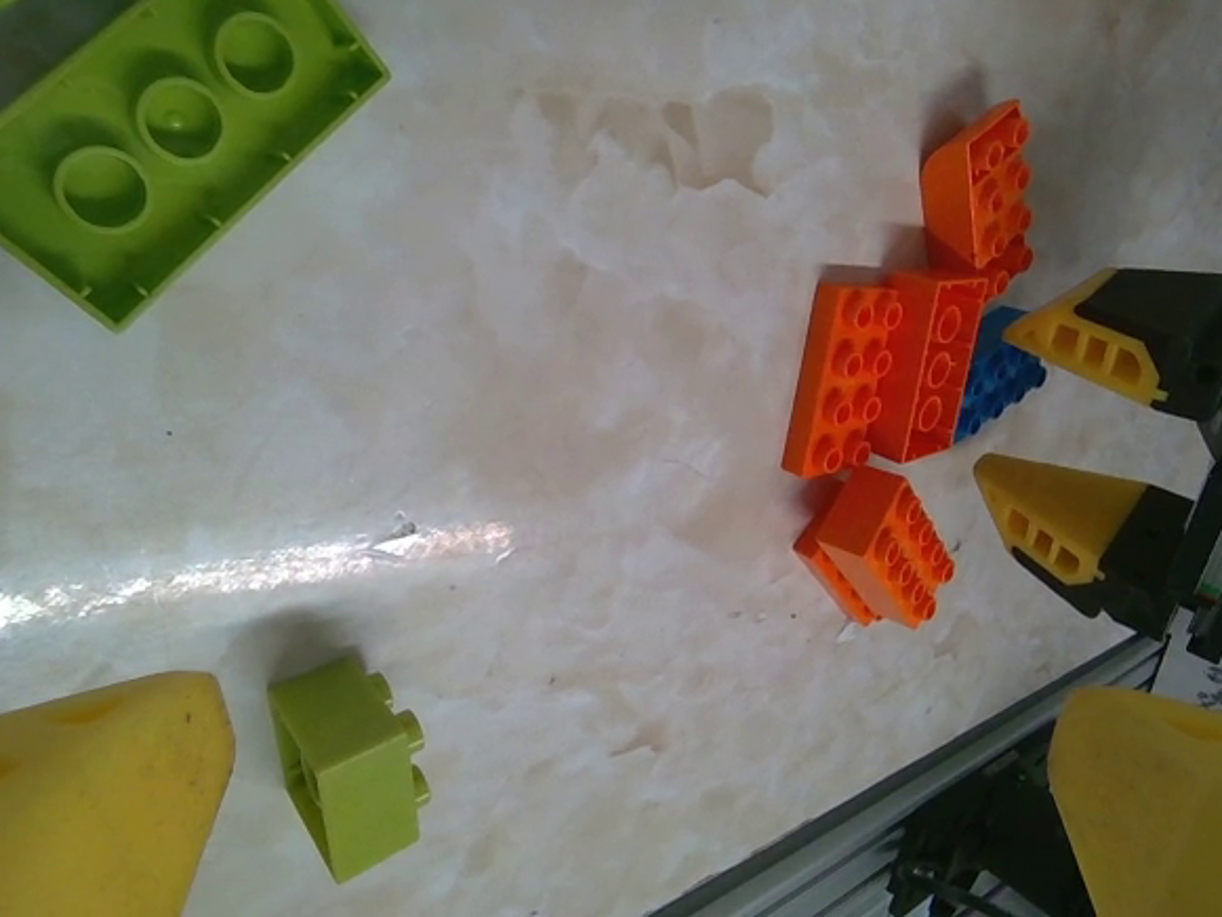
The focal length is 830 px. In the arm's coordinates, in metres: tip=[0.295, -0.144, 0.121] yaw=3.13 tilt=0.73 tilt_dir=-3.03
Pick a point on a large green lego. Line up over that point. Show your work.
Large green lego: at (167, 106)
Going straight down, the gripper lands at: (297, 442)
Offset right in the picture ≈ -0.016 m
Offset up in the picture ≈ 0.066 m
Picture right, in the arm's axes = (cos(yaw), sin(yaw)) = (cos(3.13), sin(3.13)) = (-1.000, 0.012)
Picture up, in the arm's axes = (-sin(yaw), cos(yaw)) = (-0.012, -1.000)
Move = offset right × picture right + offset up × picture up = -0.016 × (-1.000, 0.012) + 0.066 × (-0.012, -1.000) = (0.015, -0.066) m
Target = tip + move = (0.295, -0.144) + (0.015, -0.066) = (0.310, -0.210) m
Distance to move = √(0.015² + (-0.066)²) = 0.068 m
Lined up to begin with (within 0.02 m)? 0.068 ≥ 0.02, so no
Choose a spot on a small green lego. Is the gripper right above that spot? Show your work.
Small green lego: at (350, 766)
Going straight down, the gripper lands at: (297, 442)
Offset right in the picture ≈ -0.009 m (measured in the arm's xy plane; from this camera angle, the point appears right of the landing spot)
Offset up in the picture ≈ -0.058 m
Picture right, in the arm's axes = (cos(yaw), sin(yaw)) = (cos(3.13), sin(3.13)) = (-1.000, 0.012)
Picture up, in the arm's axes = (-sin(yaw), cos(yaw)) = (-0.012, -1.000)
Move = offset right × picture right + offset up × picture up = -0.009 × (-1.000, 0.012) + (-0.058) × (-0.012, -1.000) = (0.010, 0.058) m
Target = tip + move = (0.295, -0.144) + (0.010, 0.058) = (0.305, -0.086) m
Distance to move = √(0.010² + 0.058²) = 0.059 m
Lined up (within 0.02 m)? 0.059 ≥ 0.02, so no
